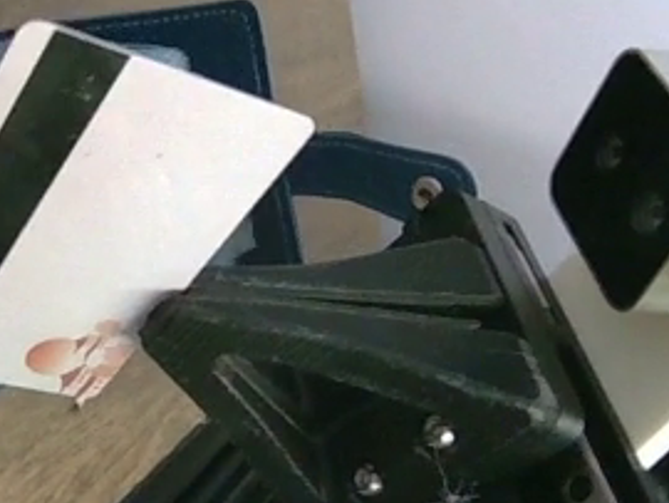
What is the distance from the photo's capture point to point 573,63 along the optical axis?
70.4 centimetres

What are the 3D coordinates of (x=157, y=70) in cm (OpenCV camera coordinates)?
(-2.7, -2.8, 14.7)

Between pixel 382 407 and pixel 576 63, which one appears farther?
pixel 576 63

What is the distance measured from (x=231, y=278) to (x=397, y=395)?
0.04 m

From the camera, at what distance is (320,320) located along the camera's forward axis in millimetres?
196

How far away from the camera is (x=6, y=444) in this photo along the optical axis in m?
0.31

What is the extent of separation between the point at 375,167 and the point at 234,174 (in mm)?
99

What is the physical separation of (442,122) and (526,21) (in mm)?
92

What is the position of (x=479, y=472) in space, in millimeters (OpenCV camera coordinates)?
(29, 46, 212)

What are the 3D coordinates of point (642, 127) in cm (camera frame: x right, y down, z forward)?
(6.0, -2.5, 20.4)

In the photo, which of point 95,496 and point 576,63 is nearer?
point 95,496

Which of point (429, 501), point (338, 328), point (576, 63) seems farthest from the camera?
point (576, 63)

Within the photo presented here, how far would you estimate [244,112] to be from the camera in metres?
0.16

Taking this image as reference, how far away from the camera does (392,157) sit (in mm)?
263

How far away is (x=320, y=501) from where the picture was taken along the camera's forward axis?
0.22 meters

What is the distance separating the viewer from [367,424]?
0.719 ft

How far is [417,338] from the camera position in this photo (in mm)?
203

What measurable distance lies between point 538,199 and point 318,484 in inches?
21.48

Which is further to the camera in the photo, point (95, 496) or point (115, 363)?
point (95, 496)

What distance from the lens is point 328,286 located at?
0.20 metres

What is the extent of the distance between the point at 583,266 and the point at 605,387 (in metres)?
0.03

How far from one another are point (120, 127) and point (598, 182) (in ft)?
0.36

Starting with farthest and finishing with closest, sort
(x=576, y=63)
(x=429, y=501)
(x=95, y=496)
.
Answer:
1. (x=576, y=63)
2. (x=95, y=496)
3. (x=429, y=501)
